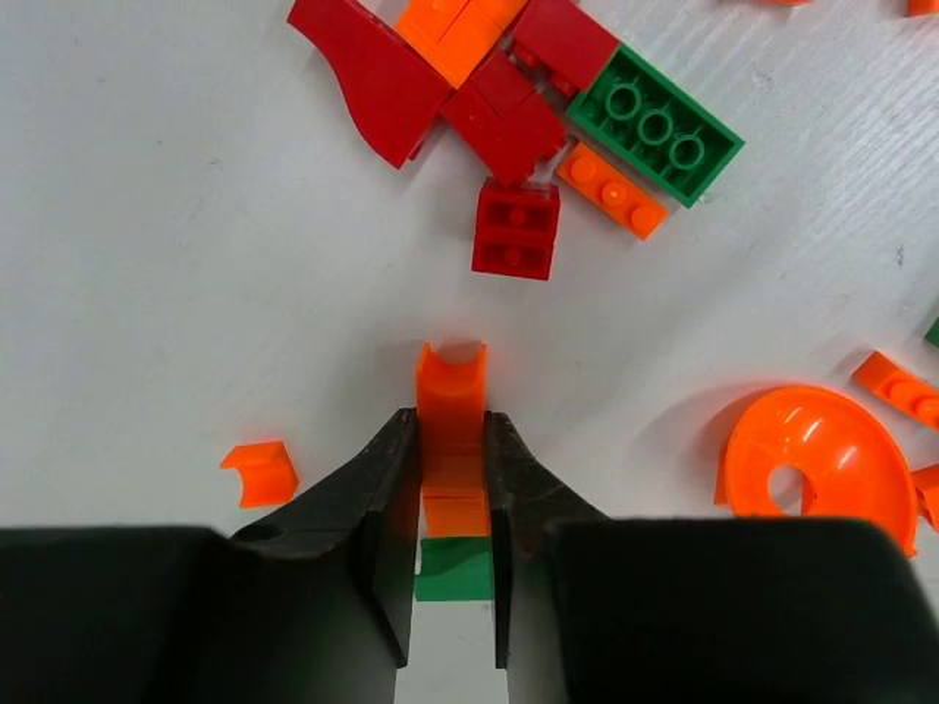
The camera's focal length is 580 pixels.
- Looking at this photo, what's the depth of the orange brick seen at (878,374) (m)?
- 0.131 meters, roughly.
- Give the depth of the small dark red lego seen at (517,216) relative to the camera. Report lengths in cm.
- The depth is 11.0 centimeters.
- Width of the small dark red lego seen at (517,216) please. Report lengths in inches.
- I'd estimate 0.6 inches.
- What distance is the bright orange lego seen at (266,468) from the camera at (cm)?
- I'd say 16.5 centimeters.
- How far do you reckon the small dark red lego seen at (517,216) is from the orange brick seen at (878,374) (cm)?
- Roughly 9.3 centimeters.
